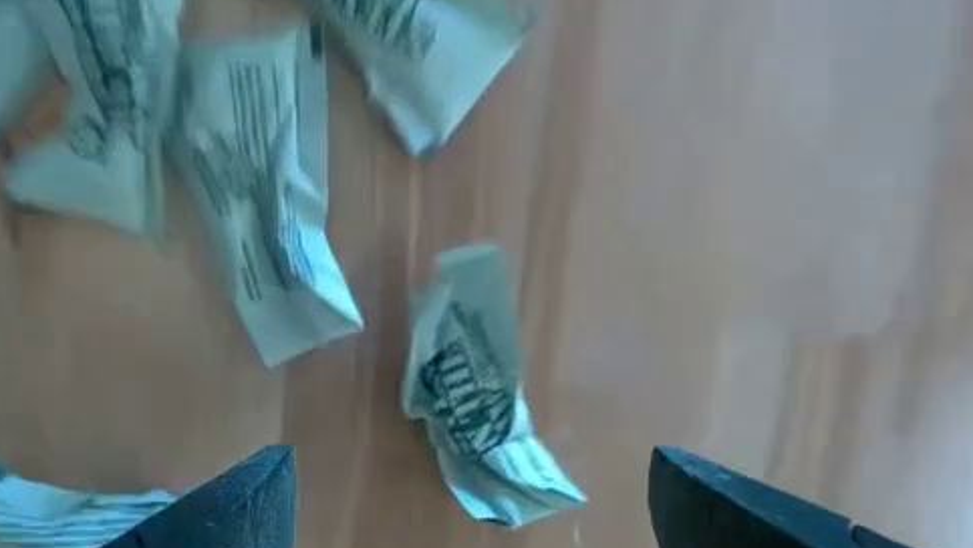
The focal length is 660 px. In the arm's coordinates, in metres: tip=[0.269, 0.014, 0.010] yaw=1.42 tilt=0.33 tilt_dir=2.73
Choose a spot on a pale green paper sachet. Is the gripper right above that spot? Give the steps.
Pale green paper sachet: at (460, 393)
Where the gripper would land: (467, 451)
Gap right in the picture ≈ -0.001 m
Gap up in the picture ≈ 0.011 m
Picture right, in the arm's axes = (cos(yaw), sin(yaw)) = (cos(1.42), sin(1.42)) = (0.150, 0.989)
Picture up, in the arm's axes = (-sin(yaw), cos(yaw)) = (-0.989, 0.150)
Move = gap right * picture right + gap up * picture up = -0.001 * (0.150, 0.989) + 0.011 * (-0.989, 0.150) = (-0.011, 0.001) m
Goal = tip + move = (0.269, 0.014) + (-0.011, 0.001) = (0.258, 0.015) m
Distance to move = sqrt((-0.011)^2 + 0.001^2) = 0.011 m
Lined up (within 0.02 m)? 0.011 < 0.02, so yes
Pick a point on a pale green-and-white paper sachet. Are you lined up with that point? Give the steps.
Pale green-and-white paper sachet: at (89, 176)
Where the gripper would land: (467, 451)
Gap right in the picture ≈ -0.067 m
Gap up in the picture ≈ 0.049 m
Picture right, in the arm's axes = (cos(yaw), sin(yaw)) = (cos(1.42), sin(1.42)) = (0.150, 0.989)
Picture up, in the arm's axes = (-sin(yaw), cos(yaw)) = (-0.989, 0.150)
Move = gap right * picture right + gap up * picture up = -0.067 * (0.150, 0.989) + 0.049 * (-0.989, 0.150) = (-0.059, -0.059) m
Goal = tip + move = (0.269, 0.014) + (-0.059, -0.059) = (0.210, -0.045) m
Distance to move = sqrt((-0.059)^2 + (-0.059)^2) = 0.083 m
Lined up (within 0.02 m)? 0.083 >= 0.02, so no
